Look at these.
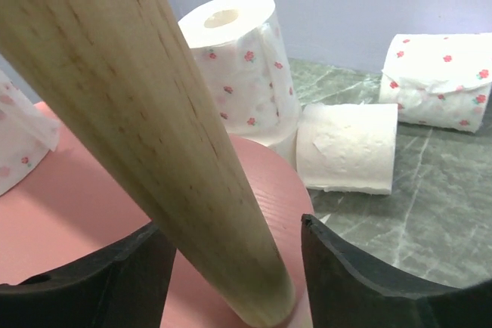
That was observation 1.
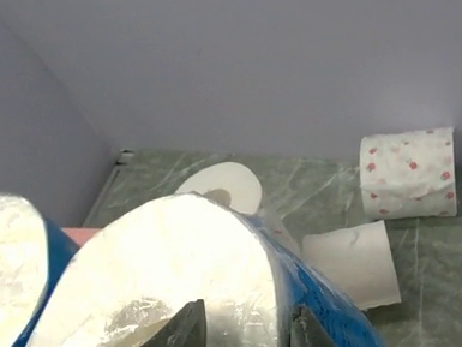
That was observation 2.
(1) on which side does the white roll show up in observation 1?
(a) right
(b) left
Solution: a
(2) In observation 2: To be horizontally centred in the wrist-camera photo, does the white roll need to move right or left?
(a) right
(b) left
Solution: b
